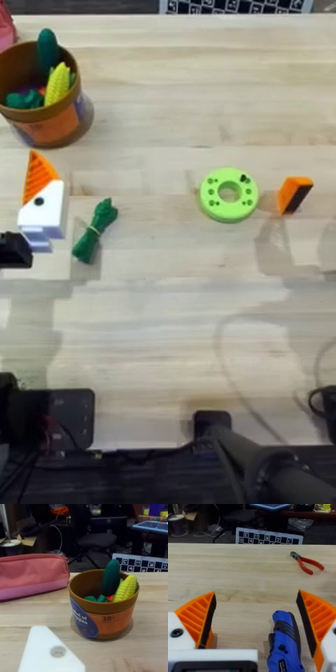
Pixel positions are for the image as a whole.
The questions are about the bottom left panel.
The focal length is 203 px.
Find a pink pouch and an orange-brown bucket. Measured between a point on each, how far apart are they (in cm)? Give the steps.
Pink pouch: at (24, 575), depth ≈ 54.3 cm
Orange-brown bucket: at (101, 609), depth ≈ 35.6 cm
Offset across the image ≈ 20.5 cm
Depth offset = 54.3 - 35.6 = 18.7 cm
Distance = √(offset across the image² + depth offset²) = √(20.5² + 18.7²) = 27.7 cm
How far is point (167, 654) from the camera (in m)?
0.380
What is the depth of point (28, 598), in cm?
53.7
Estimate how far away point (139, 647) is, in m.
0.395
